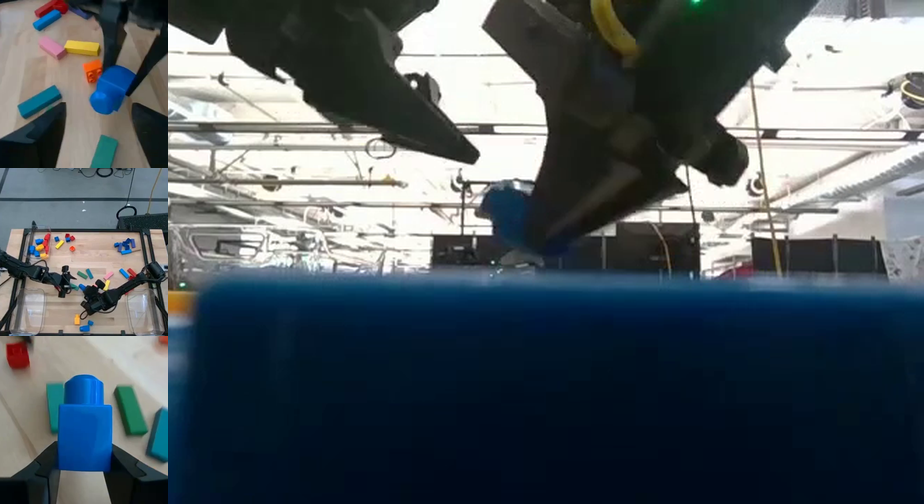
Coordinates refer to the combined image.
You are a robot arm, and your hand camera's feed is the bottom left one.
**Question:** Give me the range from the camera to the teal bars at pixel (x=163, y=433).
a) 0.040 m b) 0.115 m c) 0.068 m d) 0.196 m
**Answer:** d)

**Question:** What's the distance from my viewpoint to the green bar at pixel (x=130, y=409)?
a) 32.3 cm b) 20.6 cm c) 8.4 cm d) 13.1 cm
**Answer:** b)

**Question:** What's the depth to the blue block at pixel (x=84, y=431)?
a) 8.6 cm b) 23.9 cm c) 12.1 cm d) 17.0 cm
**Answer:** a)

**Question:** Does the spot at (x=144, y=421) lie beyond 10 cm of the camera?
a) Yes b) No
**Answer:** a)

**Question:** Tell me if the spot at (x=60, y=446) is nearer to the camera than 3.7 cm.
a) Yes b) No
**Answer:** b)

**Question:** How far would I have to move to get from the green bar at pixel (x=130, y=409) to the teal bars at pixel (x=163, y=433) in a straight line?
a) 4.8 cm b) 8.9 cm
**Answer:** a)

